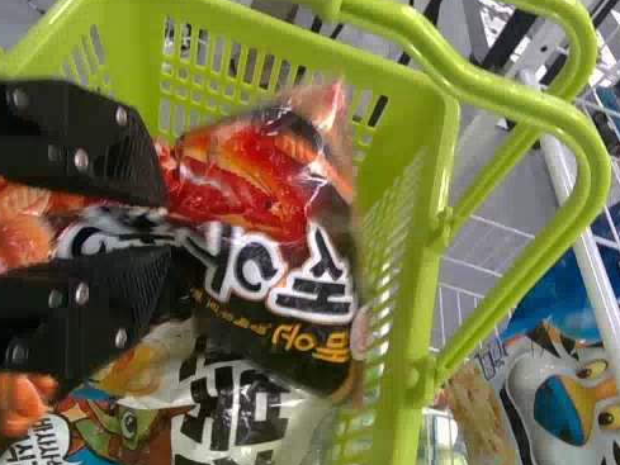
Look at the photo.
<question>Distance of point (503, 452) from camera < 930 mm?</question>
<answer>Yes</answer>
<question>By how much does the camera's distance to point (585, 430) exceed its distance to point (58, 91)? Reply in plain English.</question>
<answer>Around 245 mm, I think.</answer>
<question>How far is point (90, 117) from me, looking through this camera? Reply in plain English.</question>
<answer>Maybe 135 mm.</answer>
